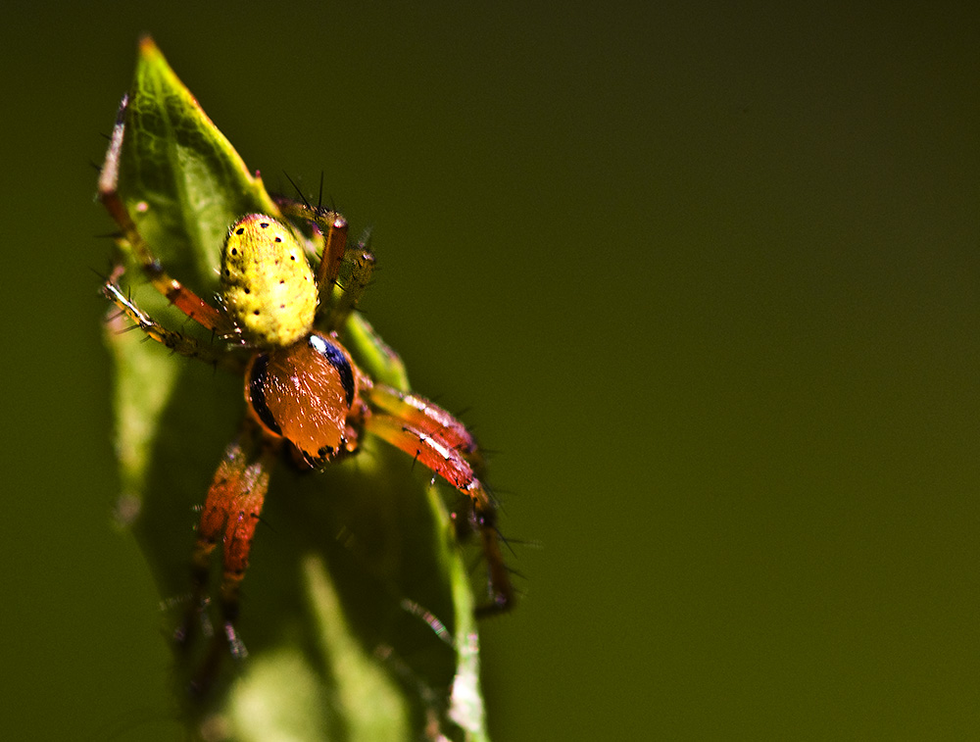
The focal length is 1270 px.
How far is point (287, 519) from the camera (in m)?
0.03
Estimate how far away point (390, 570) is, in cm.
2.6
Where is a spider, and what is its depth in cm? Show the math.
Position in the image: (290, 386)
Edges: (123, 102), (481, 612)
Size in pixels = √((481 - 123)² + (612 - 102)²) = 623 px
Physical size ≈ 1.4 cm
Depth = focal length · physical size / size in pixels = 1270 · 1.4 / 623 = 2.9 cm
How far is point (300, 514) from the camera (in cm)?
2.7
